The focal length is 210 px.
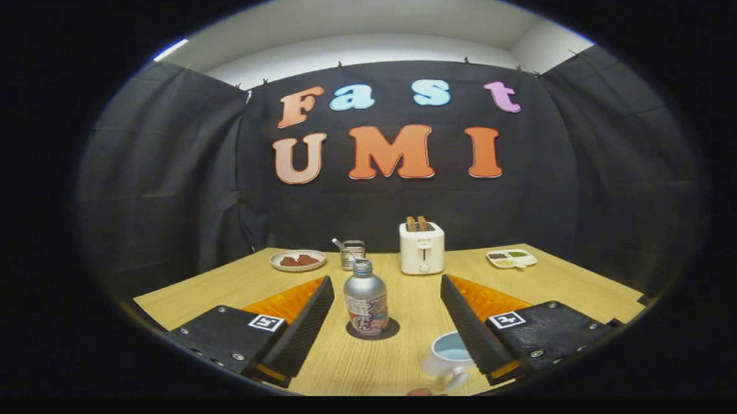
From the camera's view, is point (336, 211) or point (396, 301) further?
point (336, 211)

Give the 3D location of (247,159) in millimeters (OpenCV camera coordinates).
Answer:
(-618, -276, 946)

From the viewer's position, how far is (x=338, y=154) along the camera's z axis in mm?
882

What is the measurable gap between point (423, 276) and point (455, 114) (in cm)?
74.6

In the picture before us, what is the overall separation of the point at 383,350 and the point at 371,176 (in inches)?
28.42

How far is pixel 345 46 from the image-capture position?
900 mm

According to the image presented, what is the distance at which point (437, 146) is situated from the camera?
2.643 ft

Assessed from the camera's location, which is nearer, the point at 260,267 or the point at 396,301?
the point at 396,301

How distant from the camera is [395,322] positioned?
0.348m

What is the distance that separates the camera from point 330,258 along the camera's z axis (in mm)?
761

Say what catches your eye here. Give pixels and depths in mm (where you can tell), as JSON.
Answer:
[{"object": "bottle", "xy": [366, 305], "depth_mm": 289}, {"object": "cup", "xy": [446, 356]}, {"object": "coaster", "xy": [389, 331], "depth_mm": 317}]

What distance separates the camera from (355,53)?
893 millimetres

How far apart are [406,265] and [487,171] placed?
558 millimetres

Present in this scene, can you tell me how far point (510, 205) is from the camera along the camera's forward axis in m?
0.764

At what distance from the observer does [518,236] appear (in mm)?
764

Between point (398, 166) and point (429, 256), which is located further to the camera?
point (398, 166)

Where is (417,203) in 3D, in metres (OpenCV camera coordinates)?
(0.196, -0.015, 0.836)

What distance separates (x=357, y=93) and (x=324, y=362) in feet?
3.472
